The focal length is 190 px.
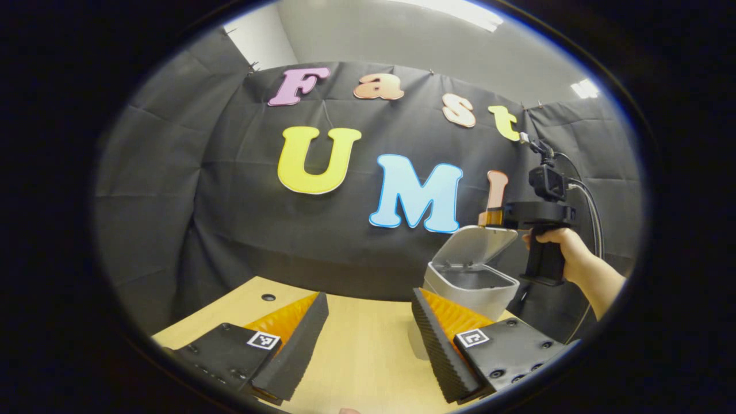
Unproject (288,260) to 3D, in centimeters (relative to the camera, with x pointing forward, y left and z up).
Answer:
(51.1, 24.3, -16.9)

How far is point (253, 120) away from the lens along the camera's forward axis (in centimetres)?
46.2

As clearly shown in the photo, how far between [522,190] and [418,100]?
0.53 m

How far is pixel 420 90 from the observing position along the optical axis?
18.72 inches

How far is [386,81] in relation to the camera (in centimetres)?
47.0

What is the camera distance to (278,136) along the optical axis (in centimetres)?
47.9

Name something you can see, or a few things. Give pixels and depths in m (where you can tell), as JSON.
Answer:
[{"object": "garbage bin", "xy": [470, 287]}, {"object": "pale wooden desktop", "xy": [361, 351], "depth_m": 0.275}]

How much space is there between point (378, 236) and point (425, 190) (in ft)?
0.65

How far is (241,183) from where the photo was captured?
47.8 centimetres

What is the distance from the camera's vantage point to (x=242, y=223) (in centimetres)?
48.6

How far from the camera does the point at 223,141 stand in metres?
0.46

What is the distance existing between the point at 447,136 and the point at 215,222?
830 mm

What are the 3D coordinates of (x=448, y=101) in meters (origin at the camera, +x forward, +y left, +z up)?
(0.476, -0.277, 0.429)

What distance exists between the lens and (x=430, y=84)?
18.68 inches

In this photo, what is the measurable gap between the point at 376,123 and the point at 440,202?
0.32 metres
